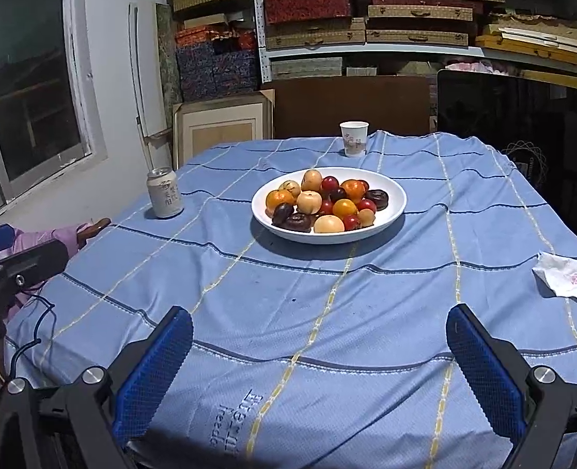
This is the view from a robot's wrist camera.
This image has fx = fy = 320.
Query: Give an estimate of the distance between pixel (239, 17) and the crumpled tissue at (566, 275). (Unit: m)
Result: Roughly 2.366 m.
Query: Nearer to camera: pixel (525, 18), or the crumpled tissue at (566, 275)?
Result: I'd say the crumpled tissue at (566, 275).
Query: Okay, pixel (239, 17) versus pixel (129, 259): which one's closer to the camera?
Result: Pretty sure it's pixel (129, 259).
